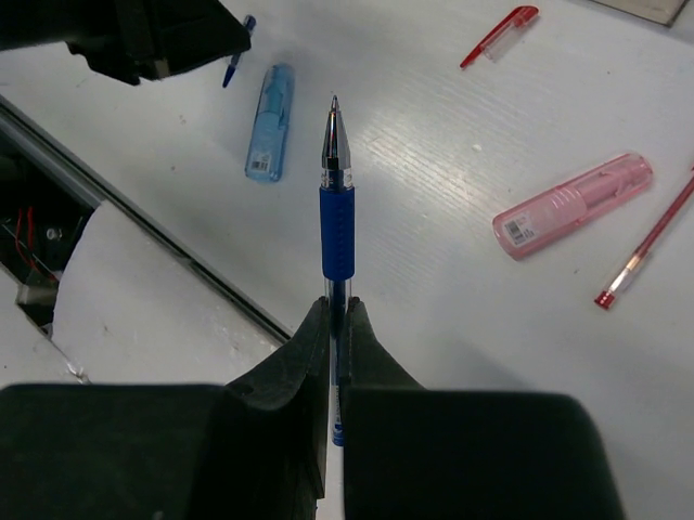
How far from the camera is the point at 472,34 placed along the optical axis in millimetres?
263

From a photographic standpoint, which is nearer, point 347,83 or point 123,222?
point 347,83

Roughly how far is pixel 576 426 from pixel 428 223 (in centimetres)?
24.1

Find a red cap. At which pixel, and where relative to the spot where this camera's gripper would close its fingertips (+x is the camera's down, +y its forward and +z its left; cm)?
(497,36), offset (-15.3, 10.7, -9.1)

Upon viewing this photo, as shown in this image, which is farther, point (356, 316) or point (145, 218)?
point (145, 218)

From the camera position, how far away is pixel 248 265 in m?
0.316

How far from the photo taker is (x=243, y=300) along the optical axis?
12.54 inches

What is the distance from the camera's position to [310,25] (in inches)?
11.99

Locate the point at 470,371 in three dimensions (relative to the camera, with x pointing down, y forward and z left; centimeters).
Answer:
(6.9, 25.6, -6.9)

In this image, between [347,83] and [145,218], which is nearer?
[347,83]

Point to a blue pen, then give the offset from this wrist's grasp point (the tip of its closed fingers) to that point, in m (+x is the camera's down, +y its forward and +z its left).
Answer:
(337,206), offset (-0.034, -0.025, 0.000)

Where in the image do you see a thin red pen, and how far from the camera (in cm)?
(645,247), 22.4 cm

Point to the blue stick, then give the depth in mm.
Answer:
[269, 135], 299 mm

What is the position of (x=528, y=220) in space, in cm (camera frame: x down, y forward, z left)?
(-2.0, 23.6, -9.6)

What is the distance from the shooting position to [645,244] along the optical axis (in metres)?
0.224

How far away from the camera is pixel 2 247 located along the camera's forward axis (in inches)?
16.28

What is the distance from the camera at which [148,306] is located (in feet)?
1.124

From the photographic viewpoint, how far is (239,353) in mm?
309

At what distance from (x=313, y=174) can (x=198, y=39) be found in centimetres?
10.8

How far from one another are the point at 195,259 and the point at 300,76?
0.528 feet

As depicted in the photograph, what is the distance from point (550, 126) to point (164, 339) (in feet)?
1.029

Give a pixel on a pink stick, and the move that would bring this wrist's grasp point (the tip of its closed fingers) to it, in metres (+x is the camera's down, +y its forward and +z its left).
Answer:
(573, 204), offset (-0.048, 0.080, -0.123)
